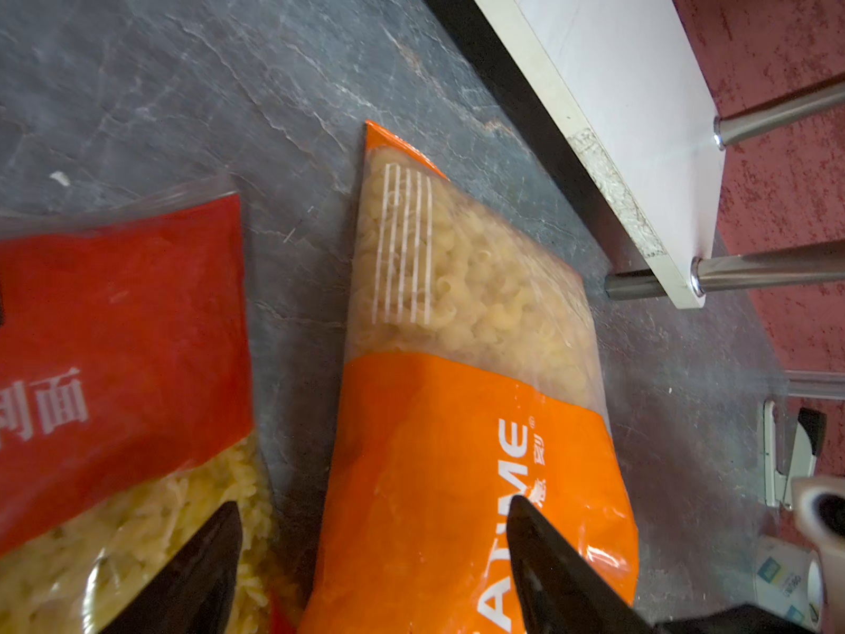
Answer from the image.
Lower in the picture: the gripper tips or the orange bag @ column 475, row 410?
The gripper tips
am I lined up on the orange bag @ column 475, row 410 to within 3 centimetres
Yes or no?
No
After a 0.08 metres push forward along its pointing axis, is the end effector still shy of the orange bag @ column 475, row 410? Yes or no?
No
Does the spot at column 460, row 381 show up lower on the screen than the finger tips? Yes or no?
No
